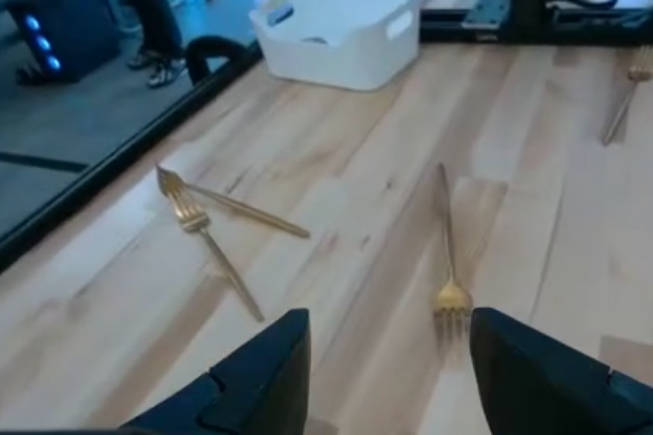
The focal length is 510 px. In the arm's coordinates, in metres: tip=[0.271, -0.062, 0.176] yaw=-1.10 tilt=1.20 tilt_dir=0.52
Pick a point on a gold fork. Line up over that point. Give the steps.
Gold fork: at (451, 271)
Spot straight below the gripper: below the picture
Error right in the picture ≈ 0.046 m
Error up in the picture ≈ 0.200 m
Picture right, in the arm's axes = (cos(yaw), sin(yaw)) = (cos(-1.10), sin(-1.10)) = (0.454, -0.891)
Picture up, in the arm's axes = (-sin(yaw), cos(yaw)) = (0.891, 0.454)
Move = error right × picture right + error up × picture up = 0.046 × (0.454, -0.891) + 0.200 × (0.891, 0.454) = (0.199, 0.050) m
Target = tip + move = (0.271, -0.062) + (0.199, 0.050) = (0.470, -0.012) m
Length of the move = √(0.199² + 0.050²) = 0.205 m
Already lined up (within 0.02 m)? 0.205 ≥ 0.02, so no
